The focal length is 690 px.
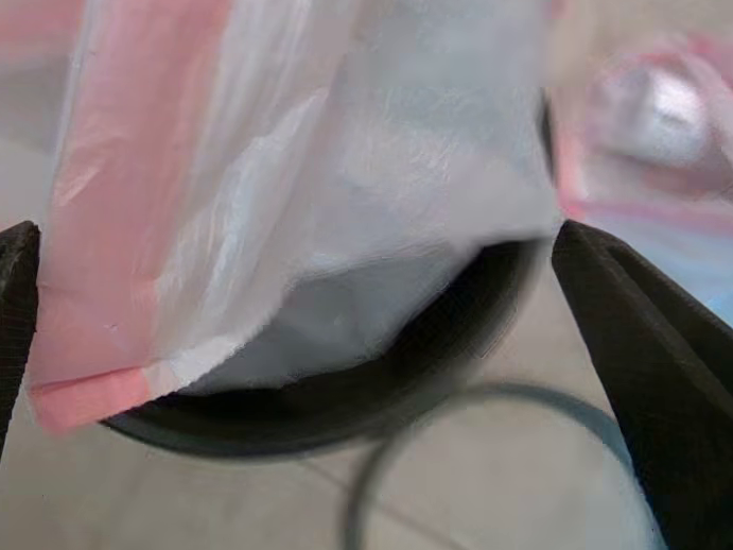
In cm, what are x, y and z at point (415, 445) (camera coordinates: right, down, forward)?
(3.4, 13.1, 54.4)

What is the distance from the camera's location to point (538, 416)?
56.3 cm

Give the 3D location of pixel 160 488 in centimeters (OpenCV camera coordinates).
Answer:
(-15.8, 16.3, 50.5)

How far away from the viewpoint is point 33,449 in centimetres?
49.2

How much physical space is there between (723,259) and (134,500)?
0.430 m

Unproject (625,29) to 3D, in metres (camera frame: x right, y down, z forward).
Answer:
(0.206, -0.200, 0.595)

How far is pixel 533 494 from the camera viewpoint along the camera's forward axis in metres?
0.556

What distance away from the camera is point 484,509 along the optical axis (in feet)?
1.797

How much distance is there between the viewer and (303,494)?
524mm

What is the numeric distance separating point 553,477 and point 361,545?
15.8 cm

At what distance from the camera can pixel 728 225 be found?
43.8 cm

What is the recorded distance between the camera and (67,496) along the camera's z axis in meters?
0.492

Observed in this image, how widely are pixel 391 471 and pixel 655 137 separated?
0.314 meters

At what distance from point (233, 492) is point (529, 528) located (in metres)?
0.228

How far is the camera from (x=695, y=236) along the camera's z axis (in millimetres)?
455

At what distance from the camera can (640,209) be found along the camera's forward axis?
1.581ft
